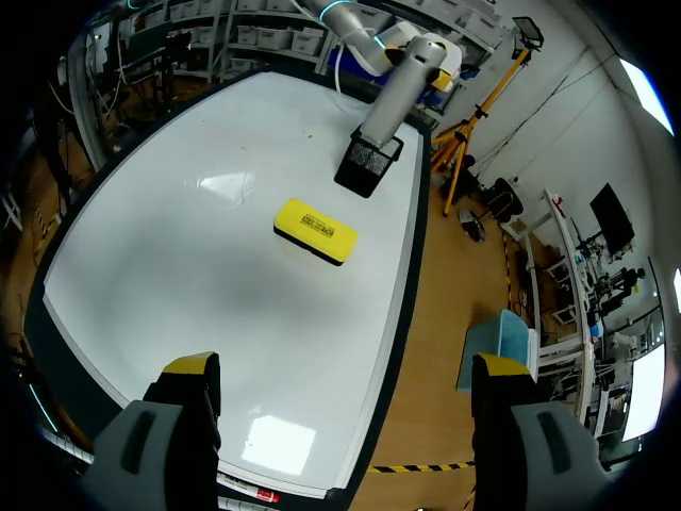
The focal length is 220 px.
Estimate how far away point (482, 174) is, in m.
2.177
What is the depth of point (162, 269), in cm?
21.8
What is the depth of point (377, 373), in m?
0.260
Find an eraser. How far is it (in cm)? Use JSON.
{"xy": [314, 230], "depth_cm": 29.2}
